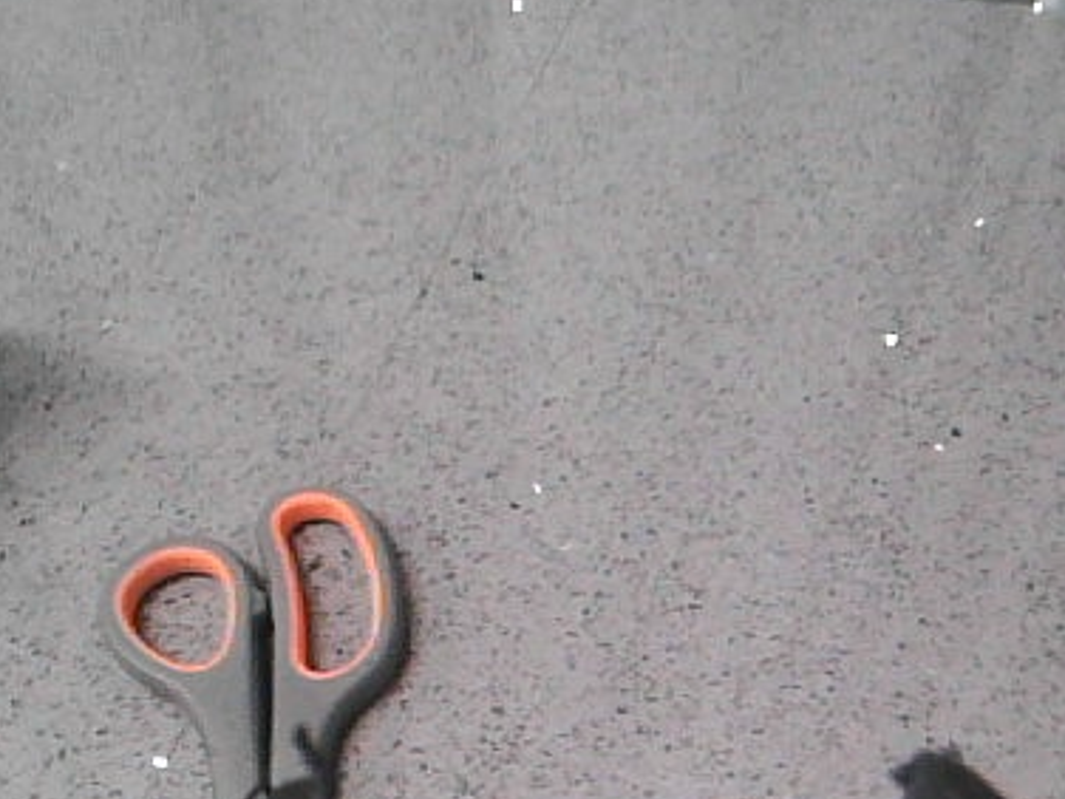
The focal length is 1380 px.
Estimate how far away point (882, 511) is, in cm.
39.9
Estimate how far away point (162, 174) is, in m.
0.52
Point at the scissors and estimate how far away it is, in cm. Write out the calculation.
Pixel: (270, 715)
Opposite edges: (173, 701), (396, 567)
Span in pixels = √((396 - 173)² + (701 - 567)²) = 260 px
Physical span ≈ 6.6 cm
Distance from the camera = focal length · physical span / span in pixels = 1380 · 6.6 / 260 = 35.0 cm
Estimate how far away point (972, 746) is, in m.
0.35
